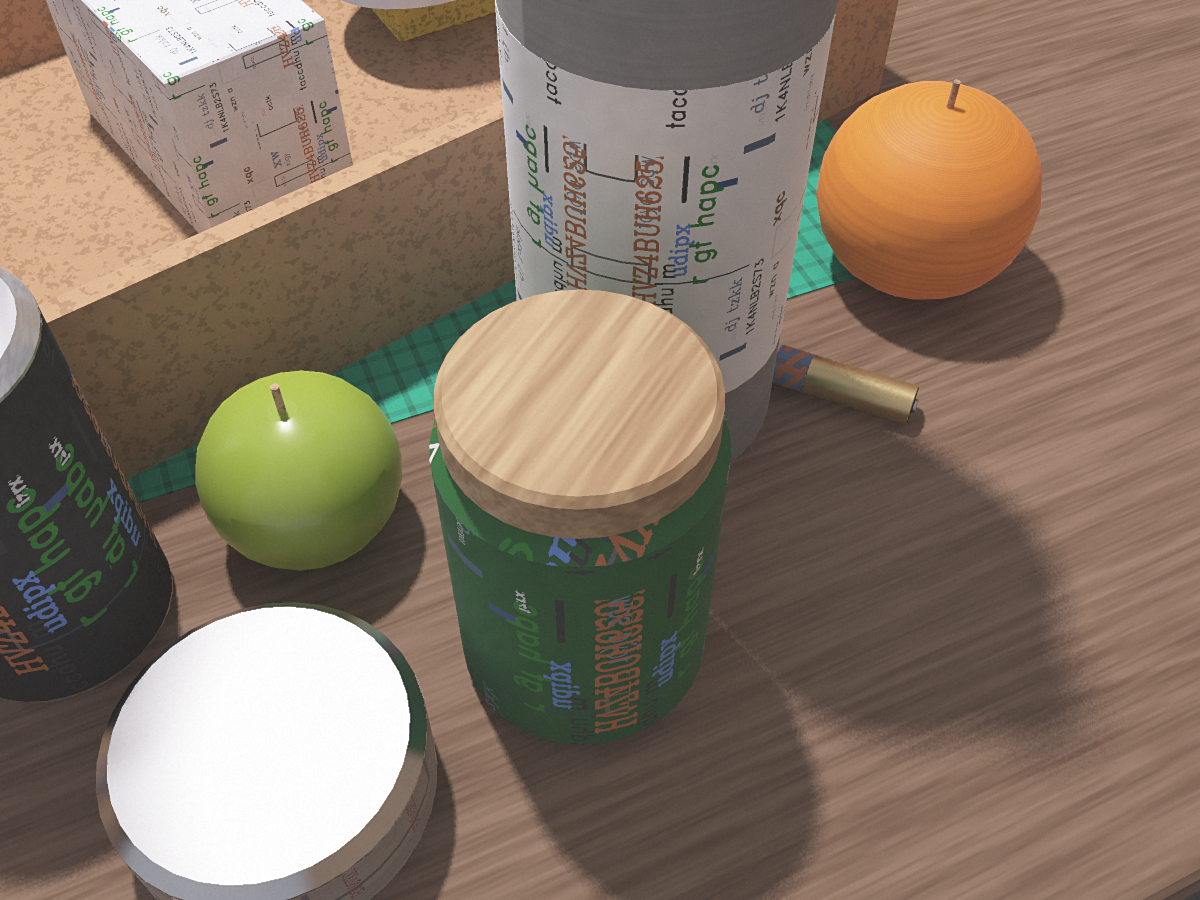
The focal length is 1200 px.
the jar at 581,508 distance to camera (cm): 25.5
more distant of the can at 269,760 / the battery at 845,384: battery
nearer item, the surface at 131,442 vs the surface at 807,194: surface at 131,442
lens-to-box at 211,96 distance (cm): 42.0
